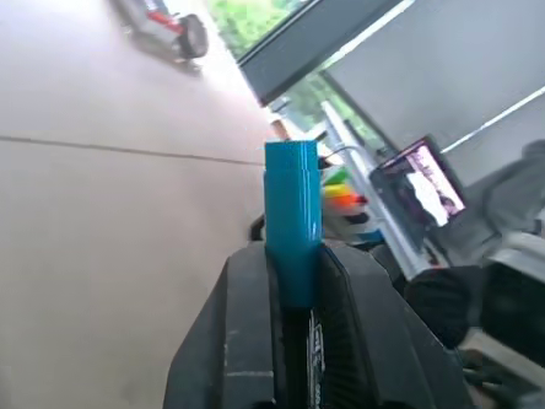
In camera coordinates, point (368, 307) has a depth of 0.071 metres.
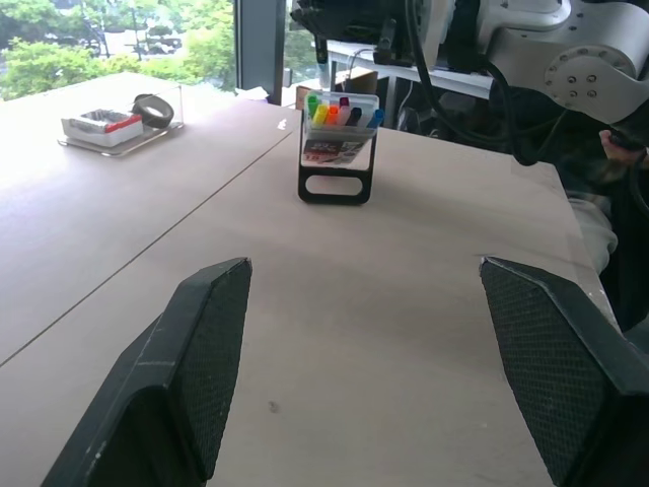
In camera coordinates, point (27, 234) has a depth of 0.335 metres.
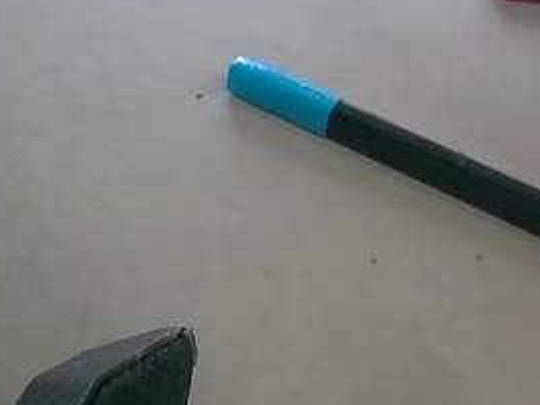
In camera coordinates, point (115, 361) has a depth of 0.081 metres.
